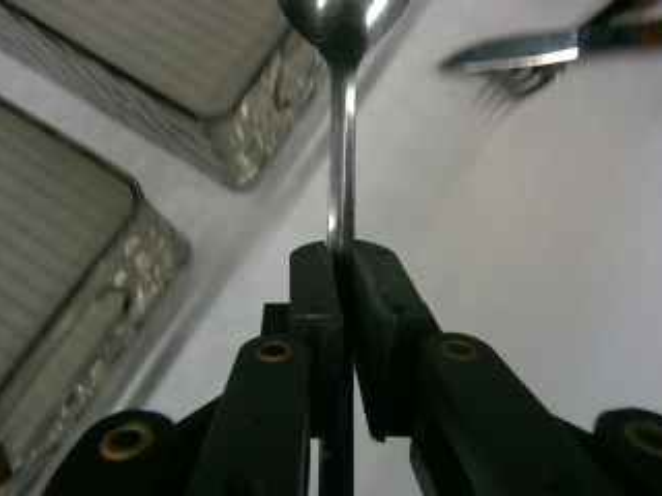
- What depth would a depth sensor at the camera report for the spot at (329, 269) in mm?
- 86 mm
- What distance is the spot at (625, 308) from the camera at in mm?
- 223 mm
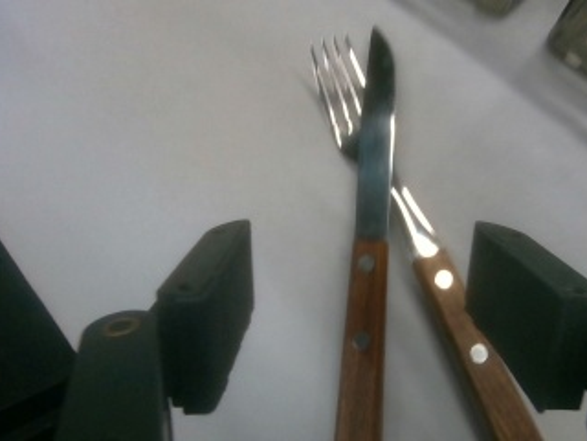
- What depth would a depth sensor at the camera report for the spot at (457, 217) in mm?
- 160 mm
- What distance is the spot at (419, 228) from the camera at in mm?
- 155 mm
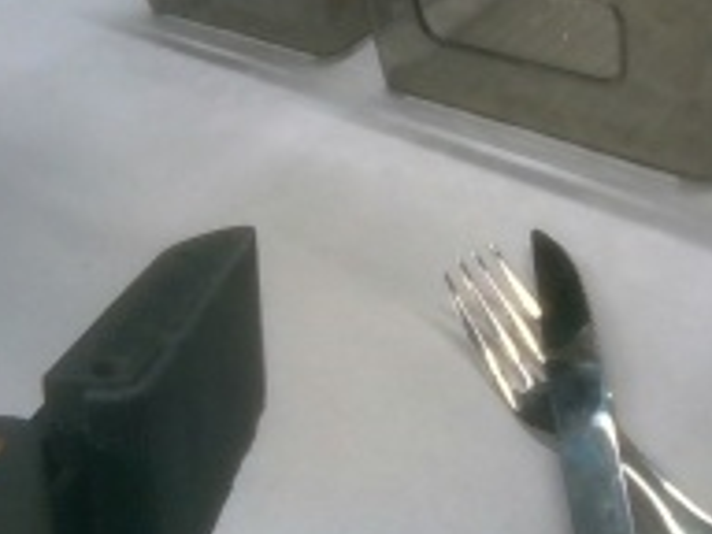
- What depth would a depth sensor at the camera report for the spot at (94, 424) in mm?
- 67 mm
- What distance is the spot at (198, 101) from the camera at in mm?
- 367 mm
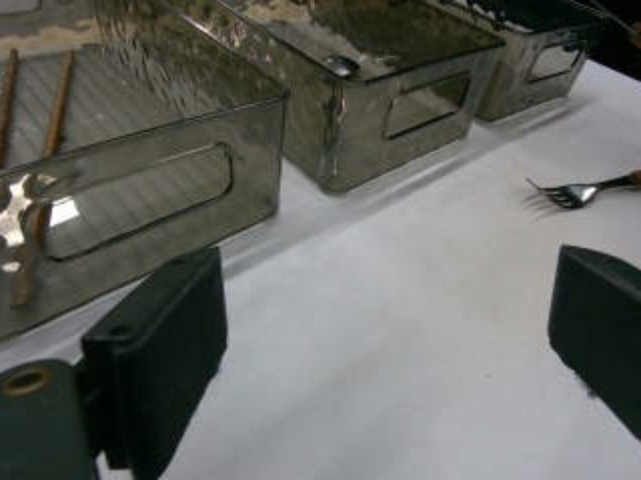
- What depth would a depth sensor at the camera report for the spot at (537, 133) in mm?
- 365 mm
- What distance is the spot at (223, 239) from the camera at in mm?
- 235 mm
